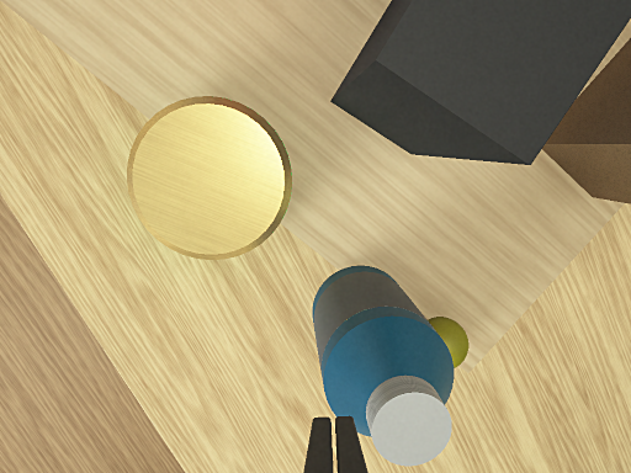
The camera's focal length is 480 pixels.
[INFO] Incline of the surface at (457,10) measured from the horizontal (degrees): 0
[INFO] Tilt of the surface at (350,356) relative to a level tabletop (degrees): 57
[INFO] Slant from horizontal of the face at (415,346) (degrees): 57
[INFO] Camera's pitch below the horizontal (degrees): 78
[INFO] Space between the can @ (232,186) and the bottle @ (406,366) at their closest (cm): 4.7
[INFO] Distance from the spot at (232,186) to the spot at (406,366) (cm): 12.4
